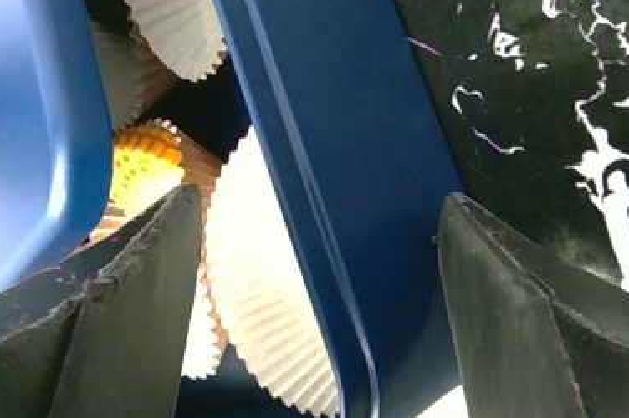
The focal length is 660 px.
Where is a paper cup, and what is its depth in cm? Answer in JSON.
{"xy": [253, 270], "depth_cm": 19.1}
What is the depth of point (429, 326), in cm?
14.1
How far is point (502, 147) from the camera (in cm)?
15.9
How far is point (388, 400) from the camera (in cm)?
12.8
